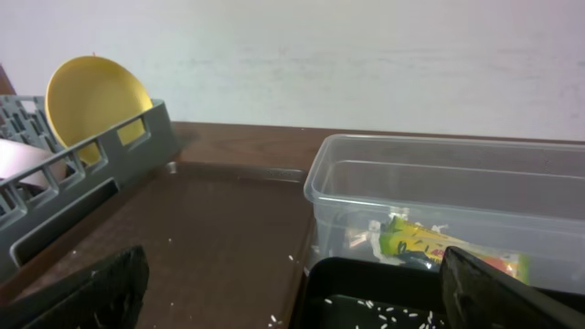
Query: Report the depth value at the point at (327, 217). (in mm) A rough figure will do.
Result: Approximately 258 mm
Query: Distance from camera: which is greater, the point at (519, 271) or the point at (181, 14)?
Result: The point at (181, 14)
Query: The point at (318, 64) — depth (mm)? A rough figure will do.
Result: Approximately 566 mm
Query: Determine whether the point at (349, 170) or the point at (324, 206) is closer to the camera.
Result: The point at (324, 206)
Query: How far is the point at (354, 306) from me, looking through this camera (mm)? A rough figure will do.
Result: Approximately 269 mm
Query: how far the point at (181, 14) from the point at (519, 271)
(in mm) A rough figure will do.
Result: Approximately 672 mm
